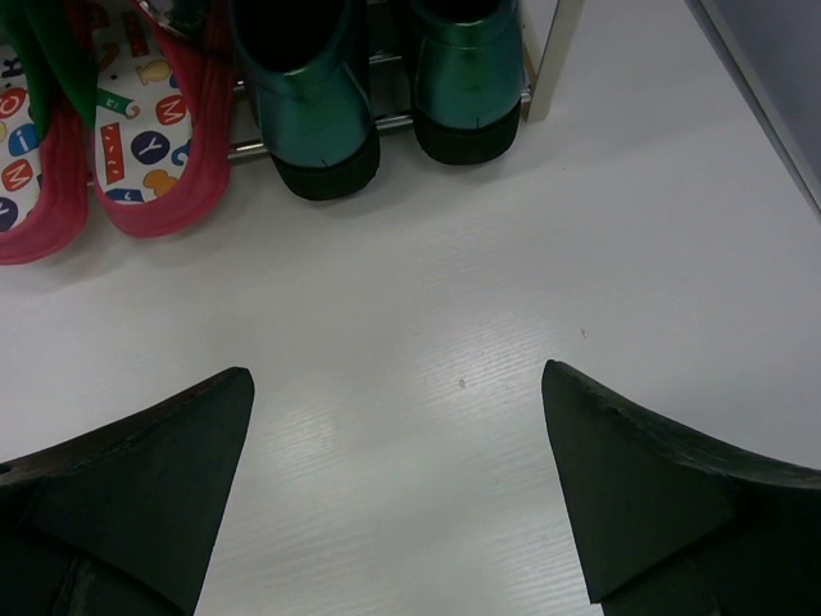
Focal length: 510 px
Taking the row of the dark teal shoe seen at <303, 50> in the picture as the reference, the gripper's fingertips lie below it.
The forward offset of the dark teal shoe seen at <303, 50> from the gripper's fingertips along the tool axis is 19.6 cm.
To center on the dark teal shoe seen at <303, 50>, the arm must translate left.
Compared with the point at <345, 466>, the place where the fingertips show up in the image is higher.
